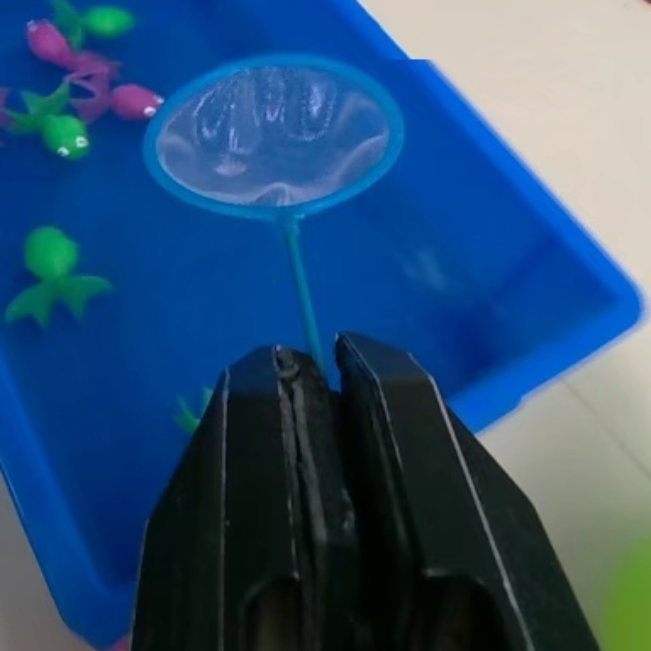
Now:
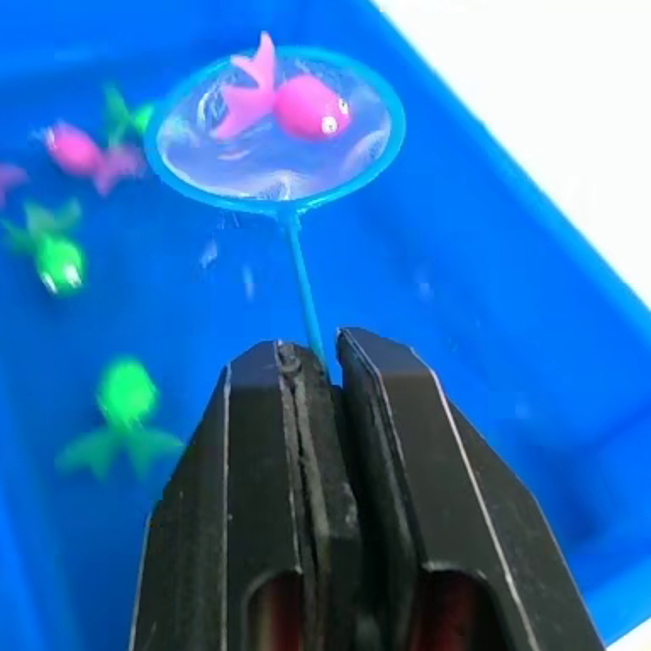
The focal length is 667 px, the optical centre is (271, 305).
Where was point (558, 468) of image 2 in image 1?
[459, 312]
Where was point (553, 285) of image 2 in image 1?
[452, 155]
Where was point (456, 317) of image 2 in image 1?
[375, 193]
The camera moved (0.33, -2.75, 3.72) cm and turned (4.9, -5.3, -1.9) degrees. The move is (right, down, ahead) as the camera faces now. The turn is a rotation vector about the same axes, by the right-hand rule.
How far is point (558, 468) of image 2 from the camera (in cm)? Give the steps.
In image 1: (459, 312)
Lens distortion: small
Corrected for the turn = (459, 312) rotated by (-4.9, 5.3, 1.9) degrees = (527, 378)
Disparity in y = 378 − 468 = -90 px
Pixels from centre = 378 − 305 = 73 px
Depth = (focal length × move down − pixels from centre × move ahead) ÷ disparity = (667 × (-2.75) − 73 × 3.72) ÷ (-90) = (-1834.25 − 271.56) ÷ (-90) = -2105.81 ÷ (-90) = 23.4 cm
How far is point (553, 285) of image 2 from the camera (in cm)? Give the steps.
In image 1: (452, 155)
Lens distortion: small
Corrected for the turn = (452, 155) rotated by (-4.9, 5.3, 1.9) degrees = (521, 218)
Disparity in y = 218 − 285 = -67 px
Pixels from centre = 218 − 305 = -87 px
Depth = (focal length × move down − pixels from centre × move ahead) ÷ disparity = (667 × (-2.75) − (-87) × 3.72) ÷ (-67) = (-1834.25 − (-323.64)) ÷ (-67) = -1510.61 ÷ (-67) = 22.5 cm
